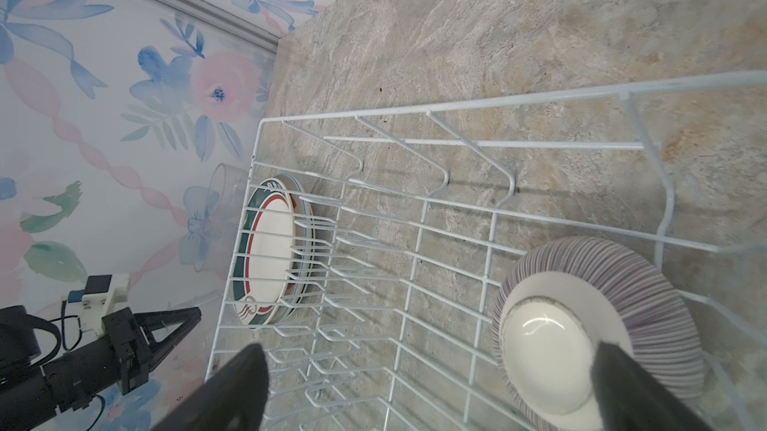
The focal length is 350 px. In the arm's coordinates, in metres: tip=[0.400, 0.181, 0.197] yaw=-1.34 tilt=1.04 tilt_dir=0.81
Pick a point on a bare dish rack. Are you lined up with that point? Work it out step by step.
Bare dish rack: at (386, 391)
Going straight down, the gripper lands at: (567, 334)
Offset right in the picture: about -0.231 m
Offset up in the picture: about -0.067 m
Picture right, in the arm's axes = (cos(yaw), sin(yaw)) = (cos(-1.34), sin(-1.34)) = (0.229, -0.973)
Picture up, in the arm's axes = (-sin(yaw), cos(yaw)) = (0.973, 0.229)
Move = offset right * picture right + offset up * picture up = -0.231 * (0.229, -0.973) + (-0.067) * (0.973, 0.229) = (-0.118, 0.209) m
Goal = tip + move = (0.400, 0.181) + (-0.118, 0.209) = (0.282, 0.390) m
Length of the move = sqrt((-0.118)^2 + 0.209^2) = 0.240 m
Lined up (within 0.02 m)? 0.240 >= 0.02, so no
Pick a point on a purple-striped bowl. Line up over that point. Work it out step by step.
Purple-striped bowl: at (639, 293)
Going straight down, the gripper lands at: (567, 334)
Offset right in the picture: about 0.027 m
Offset up in the picture: about 0.017 m
Picture right, in the arm's axes = (cos(yaw), sin(yaw)) = (cos(-1.34), sin(-1.34)) = (0.229, -0.973)
Picture up, in the arm's axes = (-sin(yaw), cos(yaw)) = (0.973, 0.229)
Move = offset right * picture right + offset up * picture up = 0.027 * (0.229, -0.973) + 0.017 * (0.973, 0.229) = (0.023, -0.022) m
Goal = tip + move = (0.400, 0.181) + (0.023, -0.022) = (0.423, 0.159) m
Length of the move = sqrt(0.023^2 + (-0.022)^2) = 0.032 m
Lined up before moving (within 0.02 m)? 0.032 >= 0.02, so no
